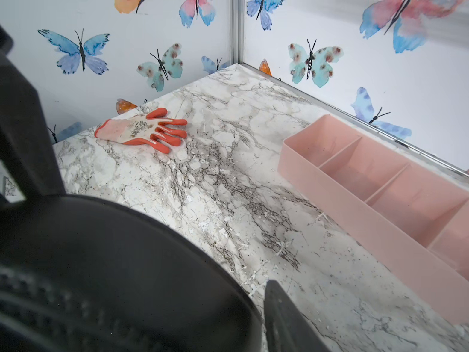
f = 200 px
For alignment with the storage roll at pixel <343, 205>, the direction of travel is right.
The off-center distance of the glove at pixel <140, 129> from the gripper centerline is 17 centimeters to the left.
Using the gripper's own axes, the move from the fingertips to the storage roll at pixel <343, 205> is 19 centimeters to the right, 7 centimeters down and 18 centimeters forward.
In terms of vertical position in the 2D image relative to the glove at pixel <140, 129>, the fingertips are further down.
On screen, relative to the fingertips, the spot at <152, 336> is lower.
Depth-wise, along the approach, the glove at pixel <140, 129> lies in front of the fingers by 41 centimeters.
